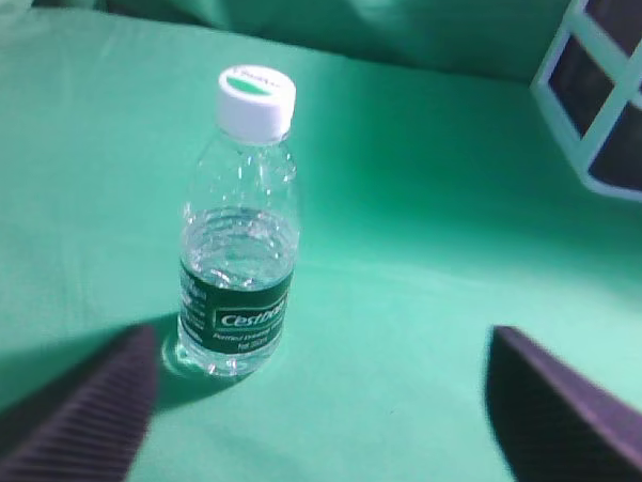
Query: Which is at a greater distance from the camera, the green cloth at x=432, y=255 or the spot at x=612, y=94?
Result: spot at x=612, y=94
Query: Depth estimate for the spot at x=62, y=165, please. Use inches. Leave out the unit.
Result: 17.0
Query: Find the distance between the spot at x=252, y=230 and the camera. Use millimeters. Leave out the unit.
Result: 248
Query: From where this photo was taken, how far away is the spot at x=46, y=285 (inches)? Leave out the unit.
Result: 13.4
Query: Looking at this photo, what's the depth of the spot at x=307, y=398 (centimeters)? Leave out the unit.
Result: 8.6
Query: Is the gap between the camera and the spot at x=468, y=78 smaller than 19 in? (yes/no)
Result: no
